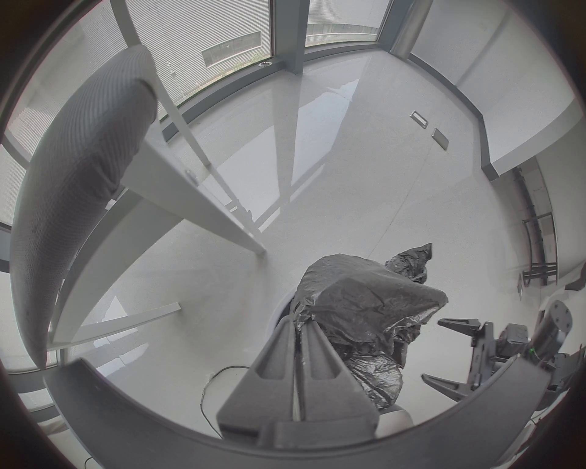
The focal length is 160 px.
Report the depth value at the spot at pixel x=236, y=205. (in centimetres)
47.0cm
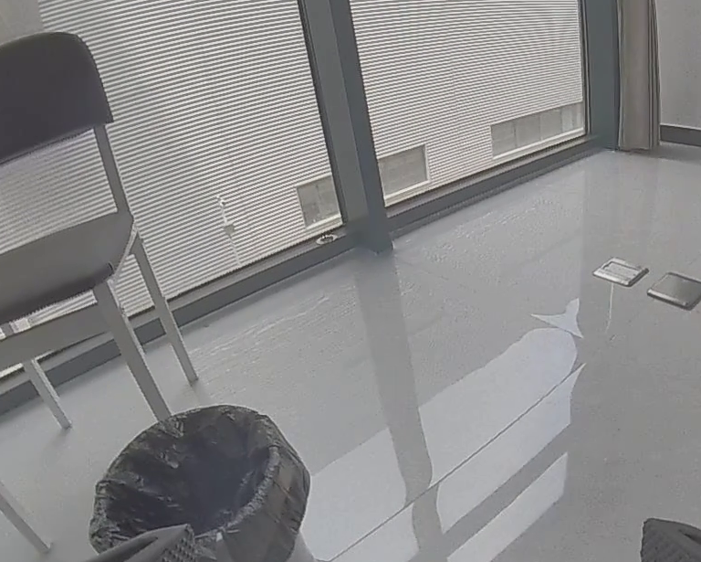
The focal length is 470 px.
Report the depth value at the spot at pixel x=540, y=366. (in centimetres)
88.9cm
